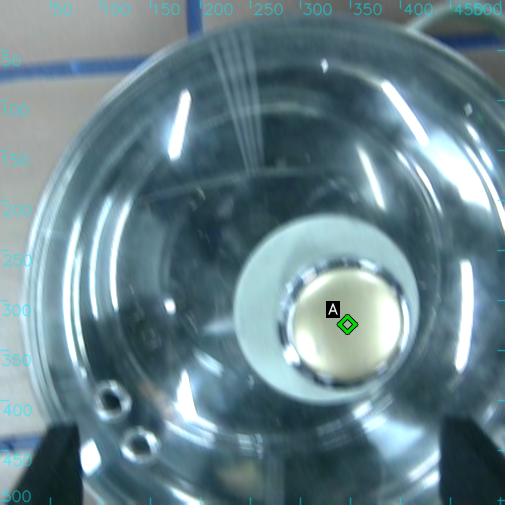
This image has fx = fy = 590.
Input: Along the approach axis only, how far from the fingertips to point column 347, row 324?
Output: roughly 3.4 centimetres
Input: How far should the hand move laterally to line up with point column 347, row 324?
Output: right: 3.2 centimetres
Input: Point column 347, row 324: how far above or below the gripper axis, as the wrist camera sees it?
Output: up: 2.1 centimetres
